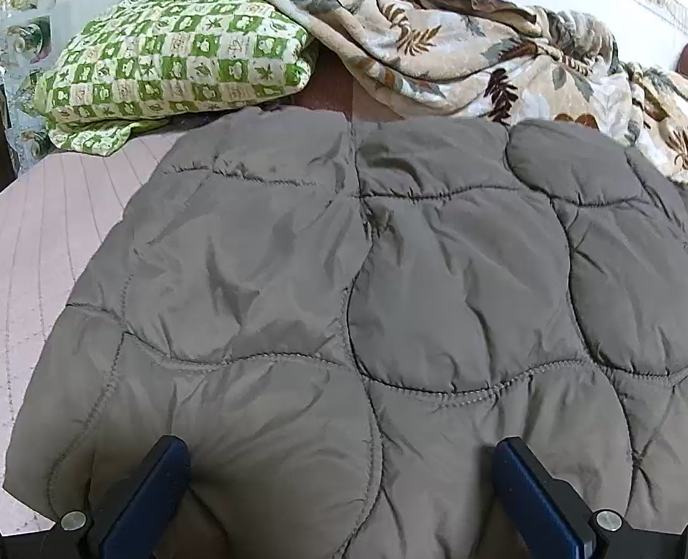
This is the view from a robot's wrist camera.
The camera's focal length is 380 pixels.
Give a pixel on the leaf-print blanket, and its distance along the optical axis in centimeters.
x=467, y=50, 51.5 cm

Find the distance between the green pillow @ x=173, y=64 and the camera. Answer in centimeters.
45.3 cm.

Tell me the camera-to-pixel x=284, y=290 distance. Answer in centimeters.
13.8 cm.

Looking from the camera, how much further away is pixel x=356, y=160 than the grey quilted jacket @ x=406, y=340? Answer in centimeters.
7.5 cm.

